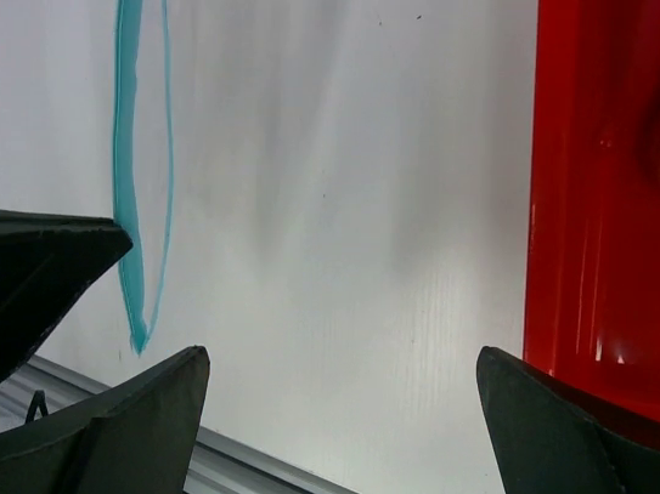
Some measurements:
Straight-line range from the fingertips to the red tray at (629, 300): 16.4 cm.
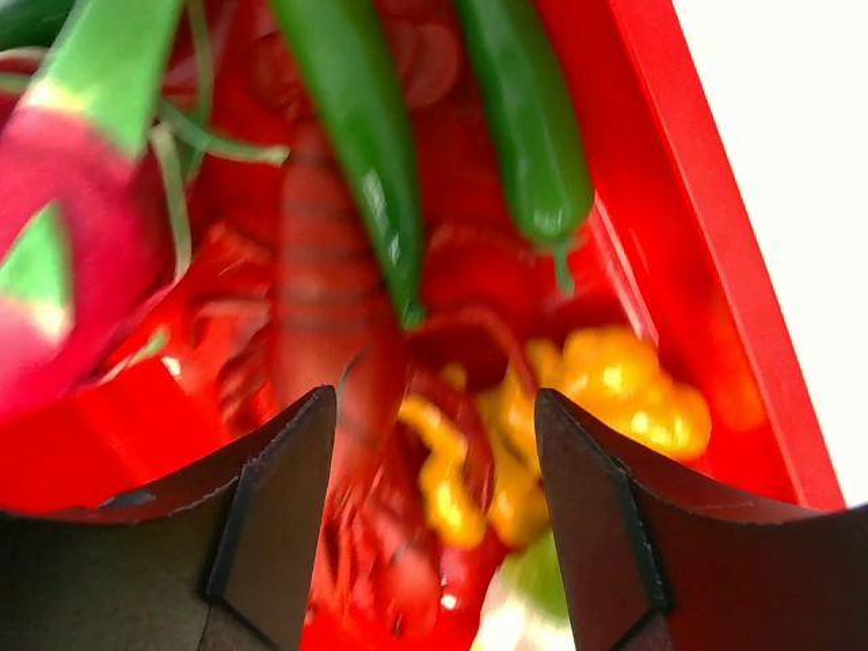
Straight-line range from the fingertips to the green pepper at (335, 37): 10.8 cm.
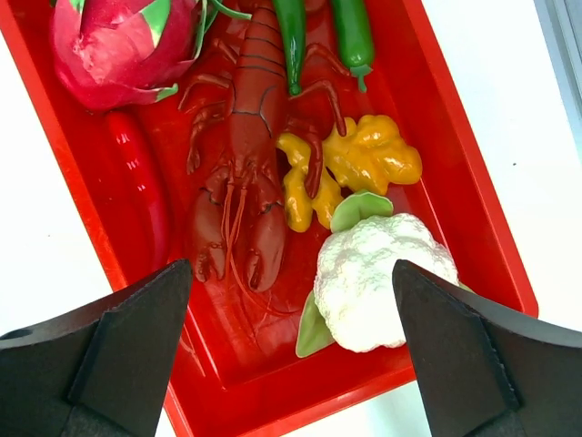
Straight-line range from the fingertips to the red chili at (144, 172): 21.3 cm.
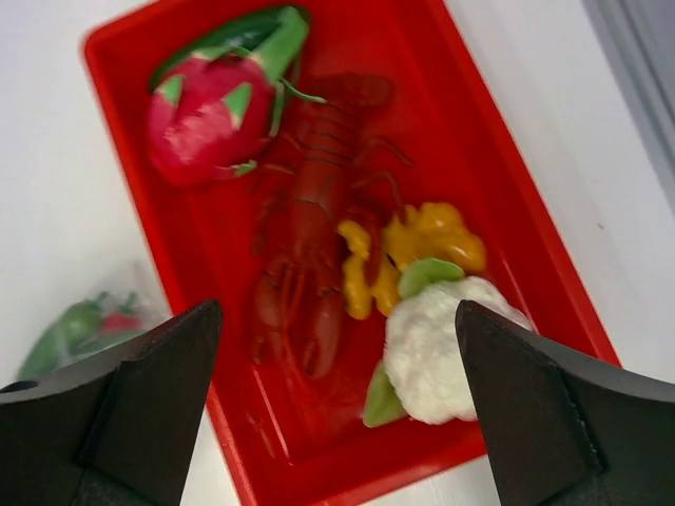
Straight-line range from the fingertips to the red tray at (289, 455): 27.5 cm.
